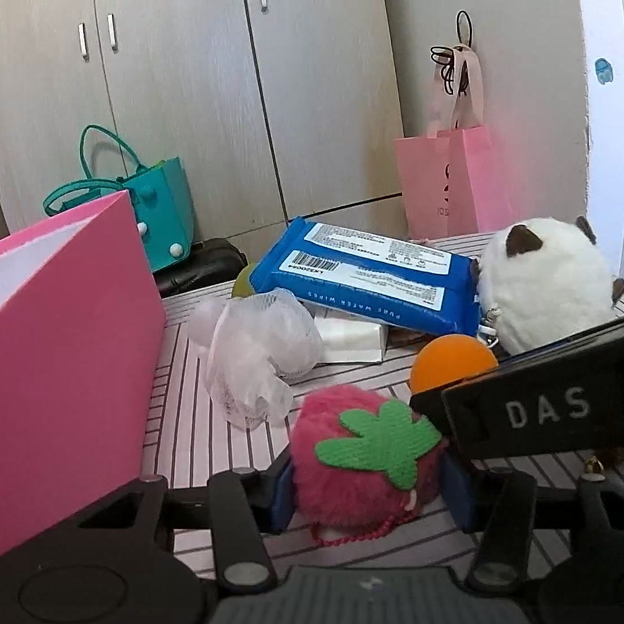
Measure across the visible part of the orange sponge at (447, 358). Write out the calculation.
Physical size: about 3.5 cm
Edge pixels: (411, 370), (486, 346)
Size in the image = sqrt((486 - 411)^2 + (370 - 346)^2) = 79 px
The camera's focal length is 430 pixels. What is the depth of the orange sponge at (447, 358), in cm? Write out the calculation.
Depth = focal length * physical size / size in the image = 430 * 3.5 / 79 = 19.1 cm
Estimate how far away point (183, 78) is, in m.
0.746
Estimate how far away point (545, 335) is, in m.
0.191
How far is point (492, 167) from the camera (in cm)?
64.7
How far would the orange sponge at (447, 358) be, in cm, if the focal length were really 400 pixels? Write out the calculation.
Depth = focal length * physical size / size in the image = 400 * 3.5 / 79 = 17.7 cm
